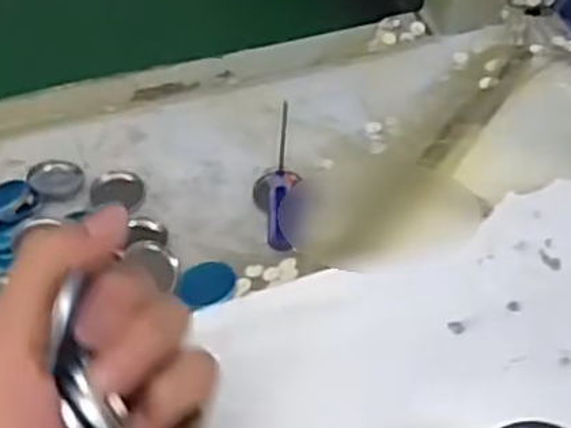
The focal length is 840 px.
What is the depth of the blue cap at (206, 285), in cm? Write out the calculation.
Edges: (176, 285), (235, 285)
True size parallel to the image plane: about 3.1 cm
Size in the image = 235 - 176 = 59 px
Depth = focal length * true size / size in the image = 840 * 3.1 / 59 = 44.1 cm
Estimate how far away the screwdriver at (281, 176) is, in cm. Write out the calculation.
Edges: (288, 102), (270, 247)
True size parallel to the image plane: about 8.3 cm
Size in the image = sqrt((288 - 270)^2 + (247 - 102)^2) = 146 px
Depth = focal length * true size / size in the image = 840 * 8.3 / 146 = 47.8 cm
